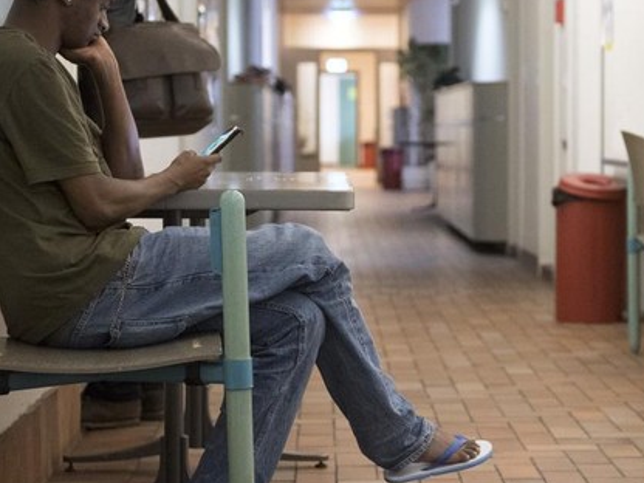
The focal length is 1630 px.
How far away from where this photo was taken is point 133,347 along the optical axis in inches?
112

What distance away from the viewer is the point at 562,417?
4745 mm

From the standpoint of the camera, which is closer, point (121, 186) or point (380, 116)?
point (121, 186)

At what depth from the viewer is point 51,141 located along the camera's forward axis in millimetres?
2774

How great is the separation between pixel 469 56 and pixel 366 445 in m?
11.5

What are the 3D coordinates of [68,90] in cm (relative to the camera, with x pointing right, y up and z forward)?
(-43, 26, 285)

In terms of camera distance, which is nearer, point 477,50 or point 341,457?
point 341,457

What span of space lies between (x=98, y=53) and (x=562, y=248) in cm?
411

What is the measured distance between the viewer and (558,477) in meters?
3.92

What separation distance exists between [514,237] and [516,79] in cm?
106

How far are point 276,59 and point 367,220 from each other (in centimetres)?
967

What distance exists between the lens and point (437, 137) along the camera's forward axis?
1417 centimetres

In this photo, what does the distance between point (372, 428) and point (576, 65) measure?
5111mm

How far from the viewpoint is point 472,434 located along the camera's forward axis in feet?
14.8

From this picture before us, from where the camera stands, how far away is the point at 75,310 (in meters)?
2.83

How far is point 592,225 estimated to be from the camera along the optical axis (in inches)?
273

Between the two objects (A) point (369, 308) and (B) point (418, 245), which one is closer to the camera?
(A) point (369, 308)

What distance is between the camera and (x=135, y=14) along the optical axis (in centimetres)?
401

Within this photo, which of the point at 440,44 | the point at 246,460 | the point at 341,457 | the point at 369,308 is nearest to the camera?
the point at 246,460

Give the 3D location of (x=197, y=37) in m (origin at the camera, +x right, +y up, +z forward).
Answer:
(-0.28, 0.46, 3.72)

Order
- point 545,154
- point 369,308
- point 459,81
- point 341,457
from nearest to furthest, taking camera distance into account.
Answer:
point 341,457 → point 369,308 → point 545,154 → point 459,81

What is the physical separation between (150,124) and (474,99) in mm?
7387

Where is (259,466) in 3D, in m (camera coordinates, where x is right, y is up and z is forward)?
(-0.11, -0.41, 2.97)
